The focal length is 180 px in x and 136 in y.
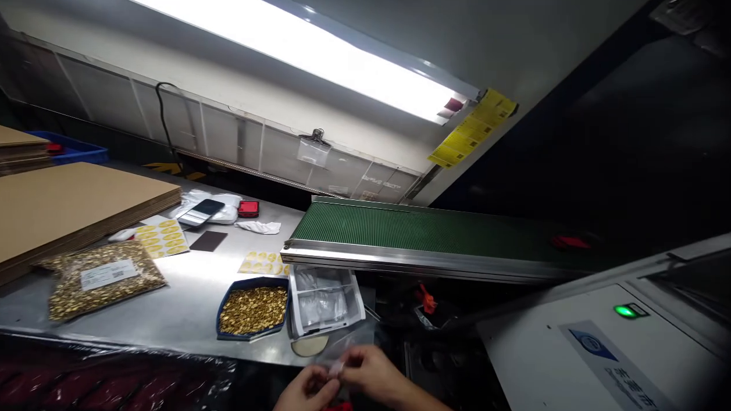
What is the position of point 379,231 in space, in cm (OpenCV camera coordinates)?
(5.3, 13.2, 68.0)

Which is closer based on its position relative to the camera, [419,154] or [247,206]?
[419,154]

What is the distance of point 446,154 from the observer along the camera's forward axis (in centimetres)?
55.4

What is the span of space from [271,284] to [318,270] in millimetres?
161

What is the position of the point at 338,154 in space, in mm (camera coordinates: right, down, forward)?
(-109, -270, 716)

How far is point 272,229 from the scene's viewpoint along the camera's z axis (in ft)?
2.57

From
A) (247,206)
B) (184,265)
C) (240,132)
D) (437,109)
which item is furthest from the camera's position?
(247,206)

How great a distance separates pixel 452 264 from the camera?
0.57 m

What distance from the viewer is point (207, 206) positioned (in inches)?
29.10

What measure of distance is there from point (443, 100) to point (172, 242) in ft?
3.40

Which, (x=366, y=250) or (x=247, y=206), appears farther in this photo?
(x=247, y=206)

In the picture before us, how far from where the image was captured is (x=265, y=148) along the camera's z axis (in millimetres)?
721

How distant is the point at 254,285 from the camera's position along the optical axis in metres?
0.53

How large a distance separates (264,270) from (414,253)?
1.715 feet

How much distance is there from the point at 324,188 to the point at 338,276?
0.50m

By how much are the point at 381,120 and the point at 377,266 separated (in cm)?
67.5

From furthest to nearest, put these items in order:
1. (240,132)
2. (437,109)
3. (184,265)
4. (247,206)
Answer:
(247,206) > (240,132) > (184,265) > (437,109)

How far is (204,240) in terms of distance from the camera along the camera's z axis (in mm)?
654

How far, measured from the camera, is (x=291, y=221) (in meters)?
0.88

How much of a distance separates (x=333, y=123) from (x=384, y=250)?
0.61 metres

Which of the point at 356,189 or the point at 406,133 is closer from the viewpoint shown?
the point at 406,133

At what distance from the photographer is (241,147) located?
2.395 ft

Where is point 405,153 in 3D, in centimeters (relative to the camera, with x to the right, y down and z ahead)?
(16.0, -27.2, 71.7)
